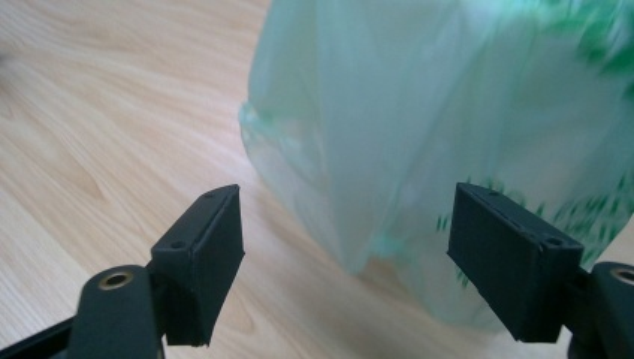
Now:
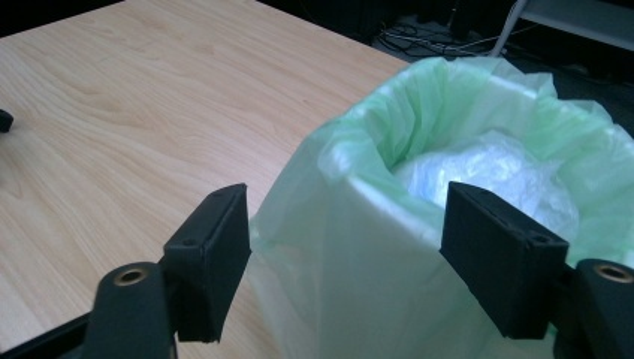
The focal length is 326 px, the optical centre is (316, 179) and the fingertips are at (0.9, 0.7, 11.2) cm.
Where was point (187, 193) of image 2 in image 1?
[182, 105]
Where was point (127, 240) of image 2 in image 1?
[123, 149]
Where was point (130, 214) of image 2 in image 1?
[124, 127]
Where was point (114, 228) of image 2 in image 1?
[108, 139]
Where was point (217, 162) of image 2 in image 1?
[211, 76]
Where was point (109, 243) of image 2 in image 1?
[105, 153]
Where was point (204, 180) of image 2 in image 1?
[198, 93]
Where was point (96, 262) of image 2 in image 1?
[93, 171]
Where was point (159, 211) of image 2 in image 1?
[153, 122]
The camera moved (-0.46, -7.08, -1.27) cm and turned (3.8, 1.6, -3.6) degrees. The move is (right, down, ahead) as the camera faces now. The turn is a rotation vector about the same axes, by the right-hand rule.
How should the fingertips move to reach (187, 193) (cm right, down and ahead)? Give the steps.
Same point in image 1: (182, 105)
Lens distortion: small
Corrected for the turn = (182, 105) rotated by (-3.8, -1.6, 3.6) degrees = (177, 118)
Parallax in y = 118 - 193 = -75 px
Pixels from centre = 118 - 179 = -61 px
Depth = (focal length * move down - pixels from centre * move ahead) / parallax = (326 * (-7.08) - (-61) * (-1.27)) / (-75) = (-2308.08 - 77.47) / (-75) = -2385.55 / (-75) = 31.8 cm
Right of the camera = (x - centre x) * depth / focal length = (187 - 316) * 31.8 / 326 = -12.6 cm
Down from the camera = (y - centre y) * depth / focal length = (193 - 179) * 31.8 / 326 = 1.4 cm
Offset = (right, down, depth) - fingertips = (-12.6, 1.4, 31.8) - (0.9, 0.7, 11.2) = (-13.5, 0.7, 20.6) cm
Is that point where the fingertips would close? no
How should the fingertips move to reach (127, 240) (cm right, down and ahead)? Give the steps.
Same point in image 1: (123, 149)
Lens distortion: small
Corrected for the turn = (123, 149) rotated by (-3.8, -1.6, 3.6) degrees = (113, 158)
Parallax in y = 158 - 240 = -82 px
Pixels from centre = 158 - 179 = -21 px
Depth = (focal length * move down - pixels from centre * move ahead) / parallax = (326 * (-7.08) - (-21) * (-1.27)) / (-82) = (-2308.08 - 26.67) / (-82) = -2334.75 / (-82) = 28.5 cm
Right of the camera = (x - centre x) * depth / focal length = (127 - 316) * 28.5 / 326 = -16.5 cm
Down from the camera = (y - centre y) * depth / focal length = (240 - 179) * 28.5 / 326 = 5.3 cm
Offset = (right, down, depth) - fingertips = (-16.5, 5.3, 28.5) - (0.9, 0.7, 11.2) = (-17.4, 4.6, 17.3) cm
Is that point where the fingertips would close? no
